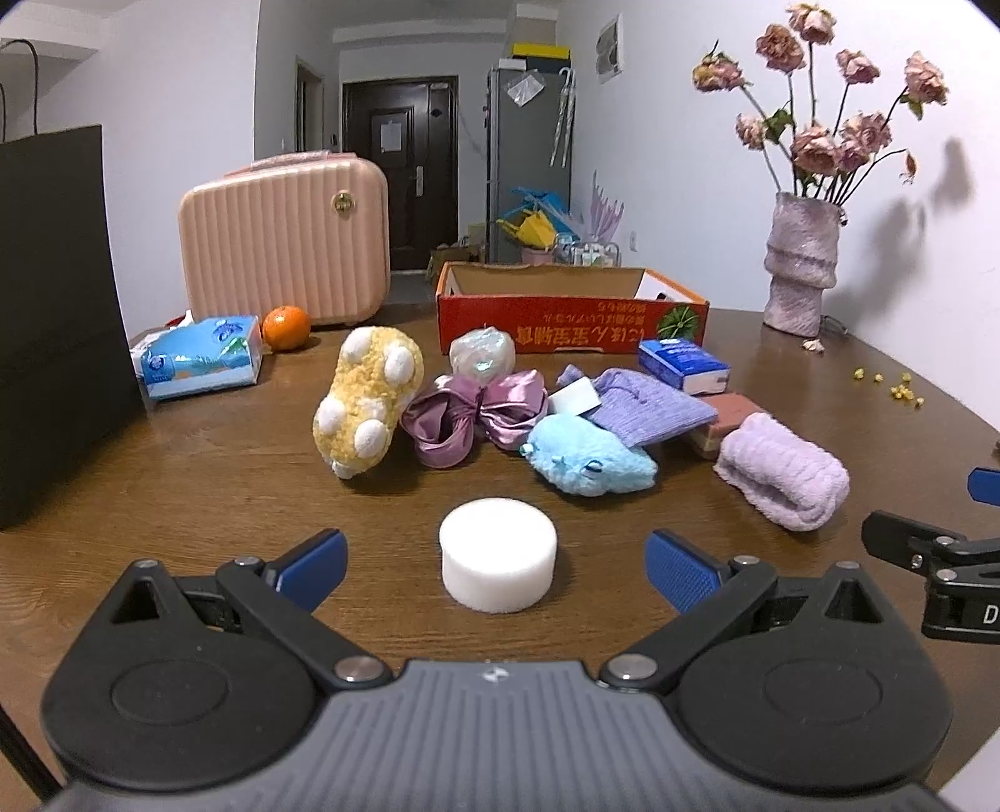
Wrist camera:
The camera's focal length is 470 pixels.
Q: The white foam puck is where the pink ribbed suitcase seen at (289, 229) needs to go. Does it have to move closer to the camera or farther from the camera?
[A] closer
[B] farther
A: A
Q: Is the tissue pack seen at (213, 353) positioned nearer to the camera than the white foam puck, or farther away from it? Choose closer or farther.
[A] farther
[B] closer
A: A
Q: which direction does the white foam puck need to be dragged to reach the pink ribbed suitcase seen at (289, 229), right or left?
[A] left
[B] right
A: A
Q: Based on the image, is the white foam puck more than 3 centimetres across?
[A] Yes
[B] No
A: A
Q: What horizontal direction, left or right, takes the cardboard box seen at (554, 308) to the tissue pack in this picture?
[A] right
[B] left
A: B
